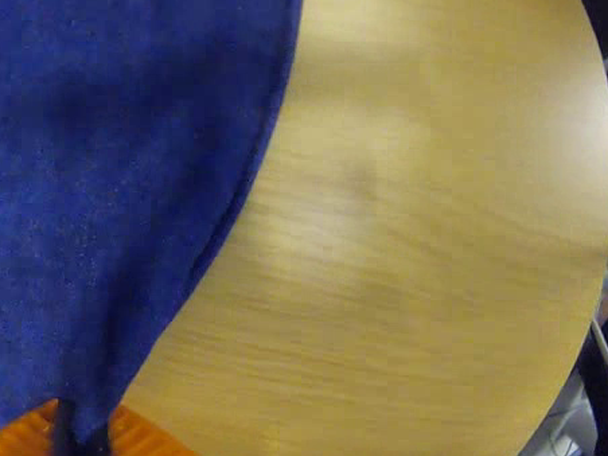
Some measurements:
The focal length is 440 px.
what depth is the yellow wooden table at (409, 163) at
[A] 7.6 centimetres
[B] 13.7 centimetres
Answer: B
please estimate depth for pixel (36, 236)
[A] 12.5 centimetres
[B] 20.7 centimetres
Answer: A
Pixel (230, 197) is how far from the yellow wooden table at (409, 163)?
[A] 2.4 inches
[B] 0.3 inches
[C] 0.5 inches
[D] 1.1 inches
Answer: A
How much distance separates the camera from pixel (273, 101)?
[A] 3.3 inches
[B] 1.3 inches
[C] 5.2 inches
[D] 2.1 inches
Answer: C
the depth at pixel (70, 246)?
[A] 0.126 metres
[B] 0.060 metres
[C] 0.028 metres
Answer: A
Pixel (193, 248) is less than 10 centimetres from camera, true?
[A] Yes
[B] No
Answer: B
